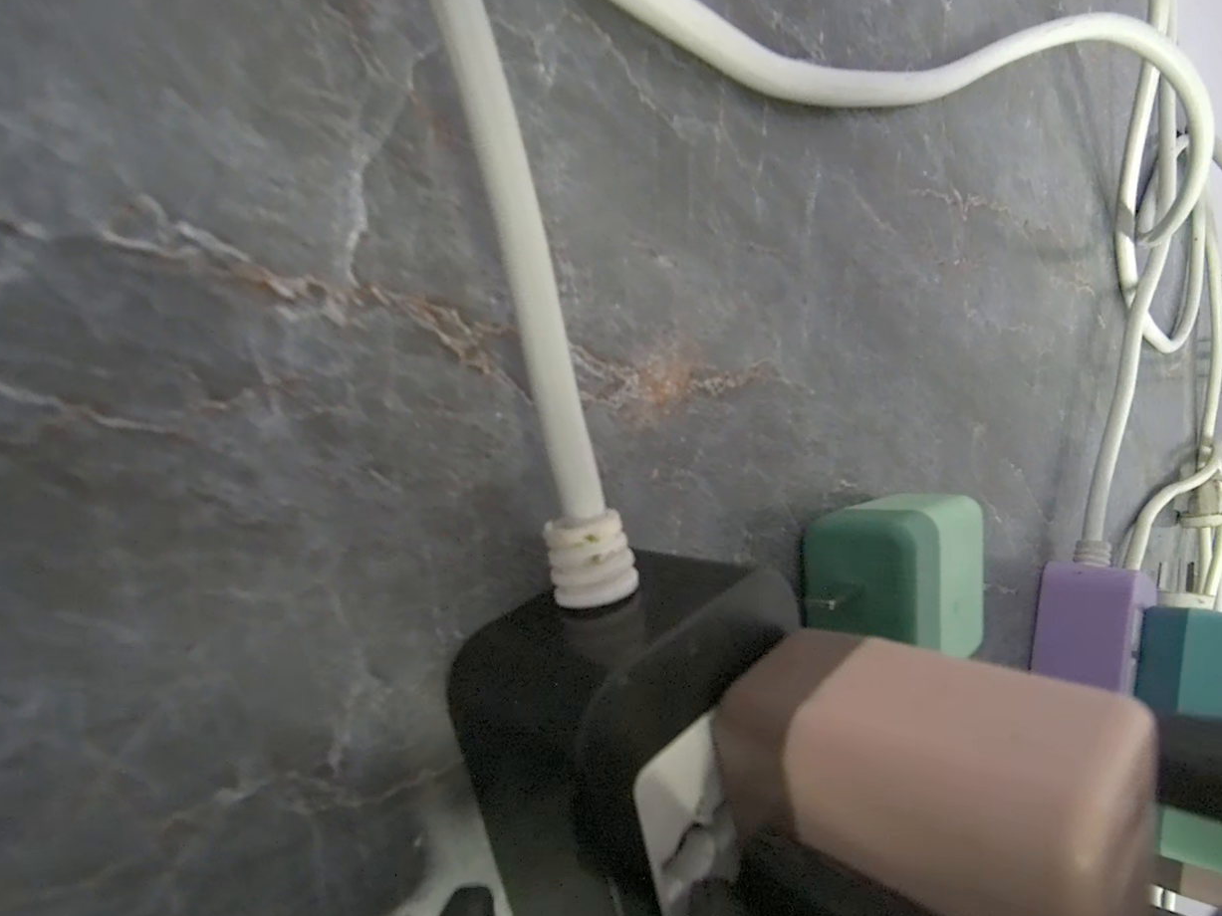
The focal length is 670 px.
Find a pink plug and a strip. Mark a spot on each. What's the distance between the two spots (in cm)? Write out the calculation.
Pink plug: at (933, 812), depth ≈ 7.4 cm
Strip: at (541, 680), depth ≈ 9.0 cm
Difference across the image ≈ 4.5 cm
Depth difference = 9.0 − 7.4 = 1.6 cm
Total distance = √(difference across the image² + depth difference²) = √(4.5² + 1.6²) = 4.8 cm
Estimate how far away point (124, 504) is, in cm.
7.6
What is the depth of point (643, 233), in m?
0.125
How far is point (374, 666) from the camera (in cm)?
9.7
